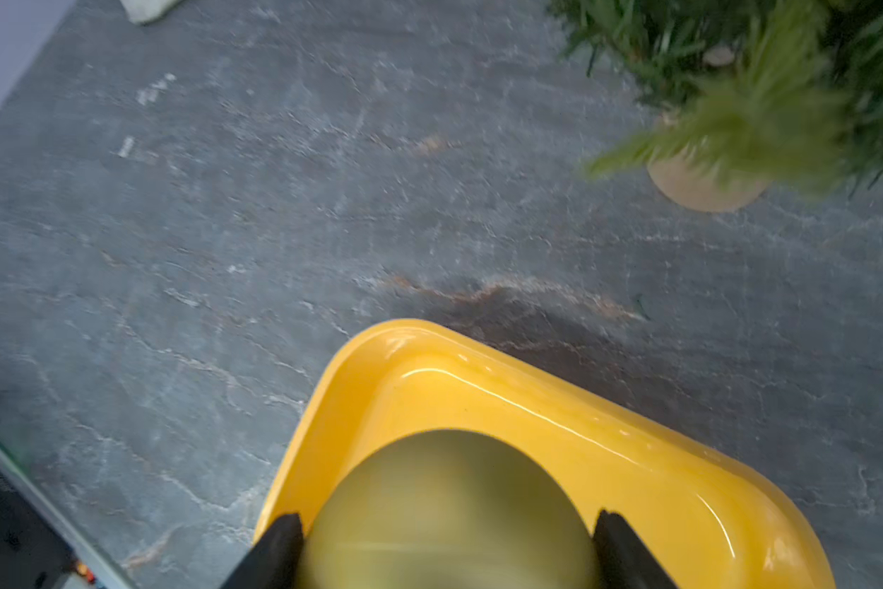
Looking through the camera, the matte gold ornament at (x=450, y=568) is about 7.1 centimeters away.
